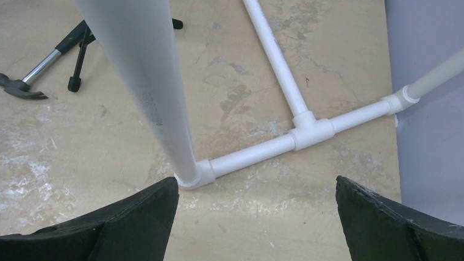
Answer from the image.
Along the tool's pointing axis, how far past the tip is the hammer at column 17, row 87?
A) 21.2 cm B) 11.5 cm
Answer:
A) 21.2 cm
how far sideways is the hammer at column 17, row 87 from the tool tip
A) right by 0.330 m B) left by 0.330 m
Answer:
B) left by 0.330 m
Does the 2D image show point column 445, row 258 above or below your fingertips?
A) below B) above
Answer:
A) below
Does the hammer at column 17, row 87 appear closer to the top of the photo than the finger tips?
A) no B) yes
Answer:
B) yes
